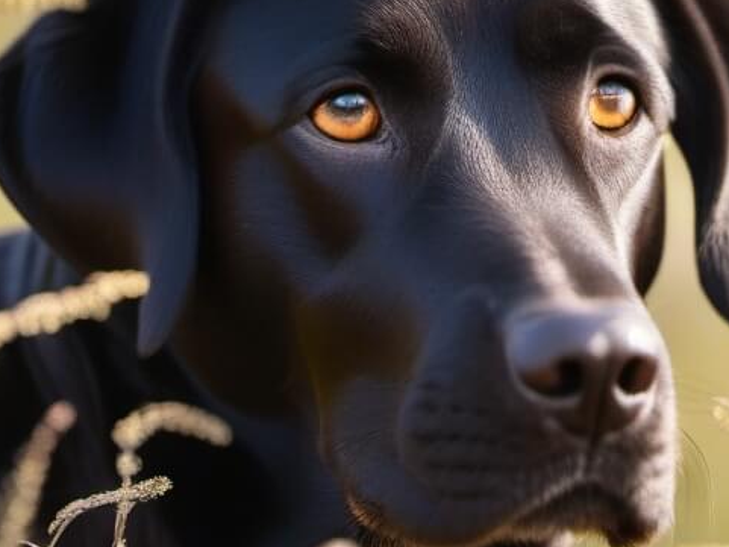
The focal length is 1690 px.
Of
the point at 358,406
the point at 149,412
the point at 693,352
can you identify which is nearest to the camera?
the point at 149,412

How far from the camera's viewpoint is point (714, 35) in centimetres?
315

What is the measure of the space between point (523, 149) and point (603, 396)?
53cm

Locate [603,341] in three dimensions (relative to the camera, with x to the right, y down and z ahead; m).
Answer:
(0.31, 0.09, 2.17)

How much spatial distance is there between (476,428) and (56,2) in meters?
0.84

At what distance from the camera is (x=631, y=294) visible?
241 centimetres

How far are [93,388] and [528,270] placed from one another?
869mm

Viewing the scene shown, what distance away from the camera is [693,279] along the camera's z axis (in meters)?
5.39

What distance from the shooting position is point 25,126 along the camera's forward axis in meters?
2.78

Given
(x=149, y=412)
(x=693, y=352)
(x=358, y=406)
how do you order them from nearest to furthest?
1. (x=149, y=412)
2. (x=358, y=406)
3. (x=693, y=352)

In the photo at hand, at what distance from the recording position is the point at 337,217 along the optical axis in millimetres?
2627

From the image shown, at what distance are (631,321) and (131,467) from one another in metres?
0.67

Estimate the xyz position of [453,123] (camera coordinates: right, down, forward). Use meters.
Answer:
(0.14, -0.23, 2.61)

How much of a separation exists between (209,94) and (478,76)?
1.50 feet

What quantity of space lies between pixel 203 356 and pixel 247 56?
0.51 metres

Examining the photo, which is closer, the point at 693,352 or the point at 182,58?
the point at 182,58

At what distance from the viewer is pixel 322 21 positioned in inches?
106

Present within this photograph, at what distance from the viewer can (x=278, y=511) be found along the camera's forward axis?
2.87 meters

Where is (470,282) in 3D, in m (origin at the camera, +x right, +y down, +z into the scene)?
(0.15, 0.01, 2.40)

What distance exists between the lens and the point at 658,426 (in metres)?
2.38

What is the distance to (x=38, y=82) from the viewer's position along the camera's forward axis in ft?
9.09

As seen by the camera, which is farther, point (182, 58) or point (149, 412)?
point (182, 58)
